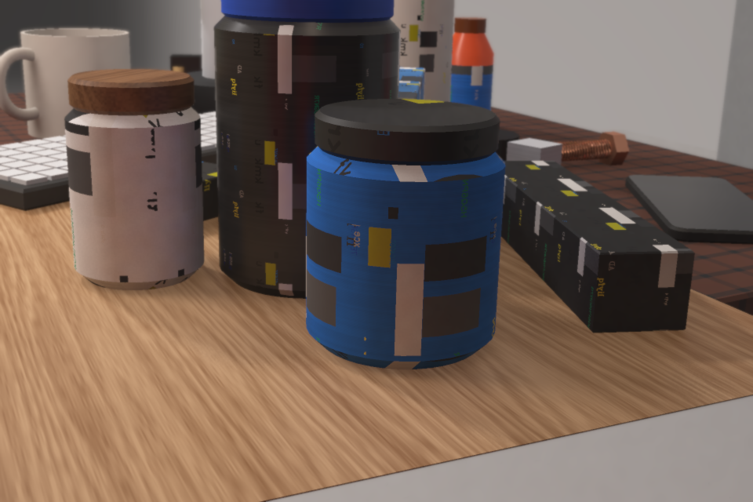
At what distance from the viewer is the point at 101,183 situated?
0.462 metres

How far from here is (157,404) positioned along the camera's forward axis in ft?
1.189

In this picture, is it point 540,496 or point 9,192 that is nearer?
point 9,192

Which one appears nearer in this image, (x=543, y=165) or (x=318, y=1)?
(x=318, y=1)

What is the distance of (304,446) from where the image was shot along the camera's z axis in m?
0.334

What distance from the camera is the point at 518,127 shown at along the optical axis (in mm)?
970

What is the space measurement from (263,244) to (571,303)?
14.7 cm

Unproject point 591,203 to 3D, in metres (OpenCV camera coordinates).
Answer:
(0.112, -0.025, 0.516)

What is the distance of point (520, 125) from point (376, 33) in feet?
1.818

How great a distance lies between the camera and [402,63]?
78.7 cm

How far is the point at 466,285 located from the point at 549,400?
5.5cm

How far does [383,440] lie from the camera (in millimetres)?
340

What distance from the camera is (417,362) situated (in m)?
0.392

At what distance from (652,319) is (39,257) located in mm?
316

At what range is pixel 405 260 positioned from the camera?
1.242ft

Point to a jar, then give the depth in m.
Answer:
[403, 231], 0.375 m

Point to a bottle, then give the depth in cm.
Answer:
[471, 63], 92.2 cm

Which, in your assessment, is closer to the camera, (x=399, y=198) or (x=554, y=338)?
(x=399, y=198)

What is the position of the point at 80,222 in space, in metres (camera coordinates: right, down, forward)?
(-0.142, -0.014, 0.475)
